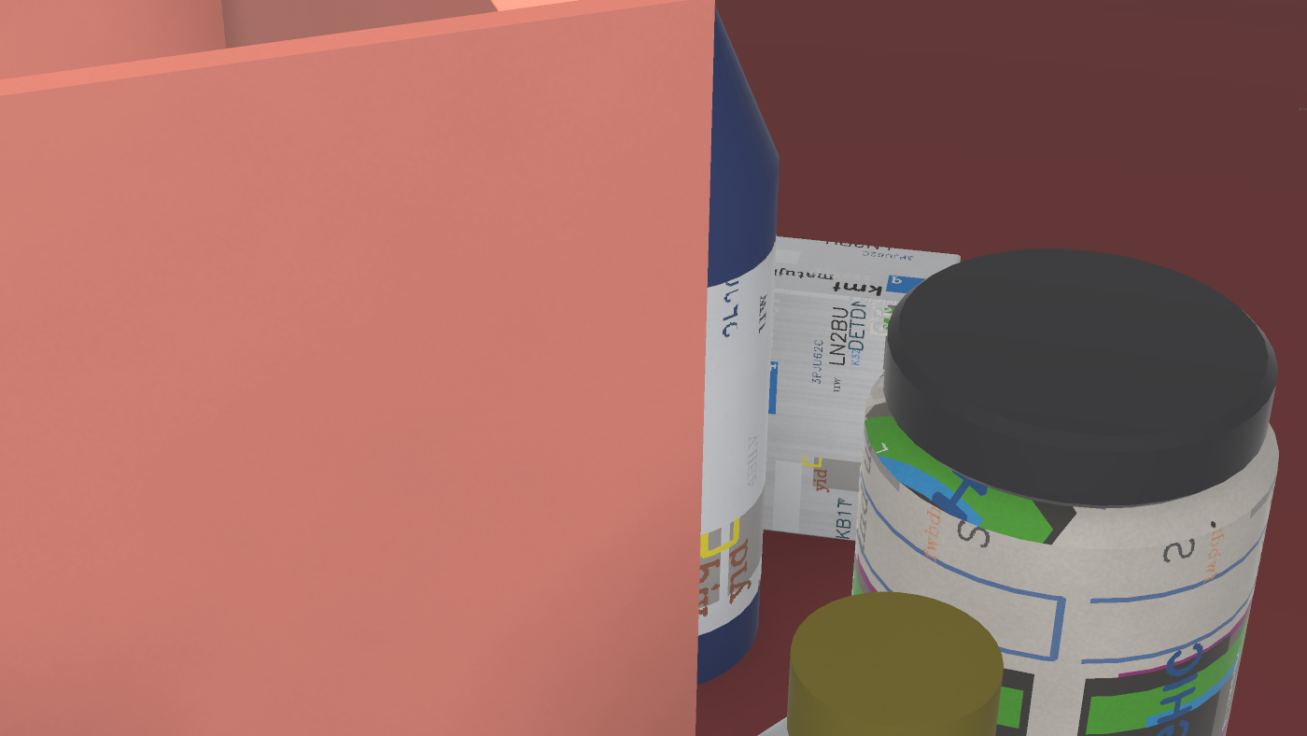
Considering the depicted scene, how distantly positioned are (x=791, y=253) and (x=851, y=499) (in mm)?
66

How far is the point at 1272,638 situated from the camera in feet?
1.734

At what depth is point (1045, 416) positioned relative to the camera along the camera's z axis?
368mm

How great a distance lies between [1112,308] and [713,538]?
126mm

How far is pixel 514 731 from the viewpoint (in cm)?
35.2

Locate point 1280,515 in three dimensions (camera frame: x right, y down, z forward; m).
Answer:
(0.167, 0.039, 0.573)

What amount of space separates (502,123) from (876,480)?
13.0 cm

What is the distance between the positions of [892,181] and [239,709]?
0.450 m

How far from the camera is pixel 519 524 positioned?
13.03 inches

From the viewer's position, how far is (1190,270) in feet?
2.254

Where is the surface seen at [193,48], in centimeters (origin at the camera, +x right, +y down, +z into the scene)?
(-14.3, -10.0, 67.1)

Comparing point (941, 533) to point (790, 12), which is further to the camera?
point (790, 12)

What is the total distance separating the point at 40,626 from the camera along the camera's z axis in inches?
12.13

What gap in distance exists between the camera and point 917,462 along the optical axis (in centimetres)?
38.5

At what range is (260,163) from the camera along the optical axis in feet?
0.934

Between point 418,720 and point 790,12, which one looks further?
point 790,12

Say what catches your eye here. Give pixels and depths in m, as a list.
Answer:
- jar [1076,482]: 0.366 m
